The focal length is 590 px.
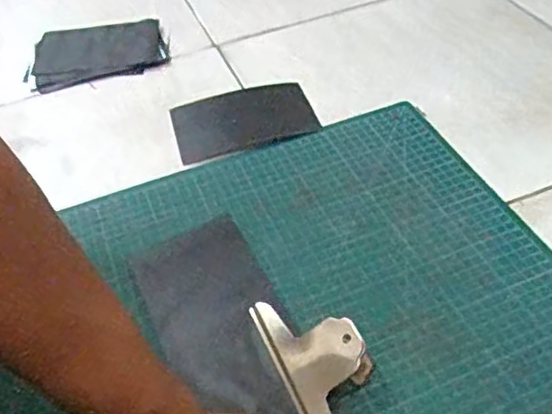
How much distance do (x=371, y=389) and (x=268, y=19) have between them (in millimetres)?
576

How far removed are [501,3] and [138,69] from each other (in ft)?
1.663

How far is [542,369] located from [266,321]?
0.210m

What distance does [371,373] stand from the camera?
17.74 inches

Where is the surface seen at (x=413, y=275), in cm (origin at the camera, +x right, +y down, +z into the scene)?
(12.0, 5.9, 51.2)

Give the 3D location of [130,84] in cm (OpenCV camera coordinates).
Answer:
(-18.1, -15.2, 73.2)

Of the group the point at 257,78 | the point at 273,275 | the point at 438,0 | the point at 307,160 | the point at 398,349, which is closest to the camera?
the point at 398,349

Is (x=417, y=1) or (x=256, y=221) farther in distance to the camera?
(x=417, y=1)

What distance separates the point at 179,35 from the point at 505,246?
51.1 centimetres

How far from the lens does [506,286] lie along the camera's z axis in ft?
1.610

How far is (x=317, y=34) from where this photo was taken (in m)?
0.803

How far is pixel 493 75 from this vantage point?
0.707 metres

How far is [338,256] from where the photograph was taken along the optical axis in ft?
1.731

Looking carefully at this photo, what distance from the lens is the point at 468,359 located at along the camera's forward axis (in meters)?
0.448

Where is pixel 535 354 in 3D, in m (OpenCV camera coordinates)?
(0.198, 0.112, 0.448)

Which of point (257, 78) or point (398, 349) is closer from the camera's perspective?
point (398, 349)

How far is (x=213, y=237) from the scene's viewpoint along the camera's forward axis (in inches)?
21.69

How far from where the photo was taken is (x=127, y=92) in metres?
0.727

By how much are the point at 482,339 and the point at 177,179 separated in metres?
0.331

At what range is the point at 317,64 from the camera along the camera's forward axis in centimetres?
75.1

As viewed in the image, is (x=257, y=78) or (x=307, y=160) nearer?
(x=307, y=160)

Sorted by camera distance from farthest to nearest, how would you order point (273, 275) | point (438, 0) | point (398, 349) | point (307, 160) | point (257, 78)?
point (438, 0)
point (257, 78)
point (307, 160)
point (273, 275)
point (398, 349)

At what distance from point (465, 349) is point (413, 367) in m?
0.044
